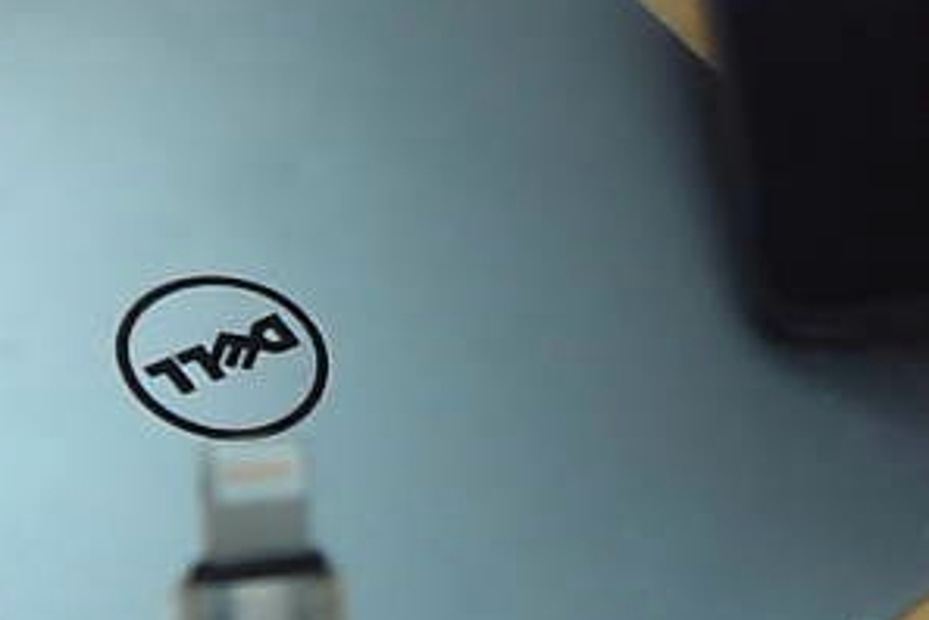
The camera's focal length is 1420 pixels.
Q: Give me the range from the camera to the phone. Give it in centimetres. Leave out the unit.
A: 30.2
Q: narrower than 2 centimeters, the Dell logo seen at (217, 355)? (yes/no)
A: No
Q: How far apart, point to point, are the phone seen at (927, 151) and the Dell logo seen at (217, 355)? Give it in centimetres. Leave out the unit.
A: 15.6
